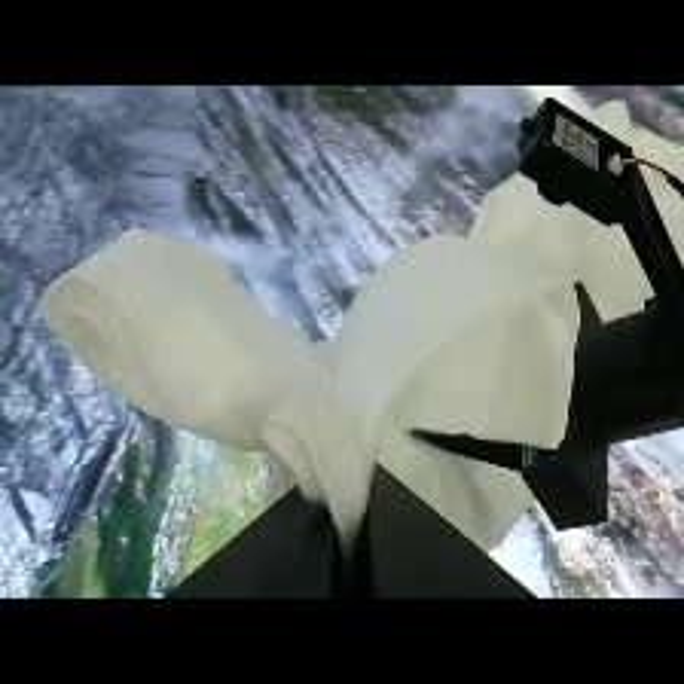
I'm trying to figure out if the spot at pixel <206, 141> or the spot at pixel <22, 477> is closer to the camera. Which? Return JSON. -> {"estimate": "spot at pixel <22, 477>"}
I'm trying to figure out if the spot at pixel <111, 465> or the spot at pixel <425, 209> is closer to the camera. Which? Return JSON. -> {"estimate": "spot at pixel <111, 465>"}
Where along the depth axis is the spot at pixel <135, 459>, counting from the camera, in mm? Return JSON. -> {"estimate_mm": 468}
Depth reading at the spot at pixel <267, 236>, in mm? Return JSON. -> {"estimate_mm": 527}
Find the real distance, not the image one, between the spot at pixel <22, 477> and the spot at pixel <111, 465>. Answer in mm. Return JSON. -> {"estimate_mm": 56}
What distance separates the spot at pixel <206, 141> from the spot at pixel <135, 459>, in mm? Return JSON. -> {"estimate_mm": 246}
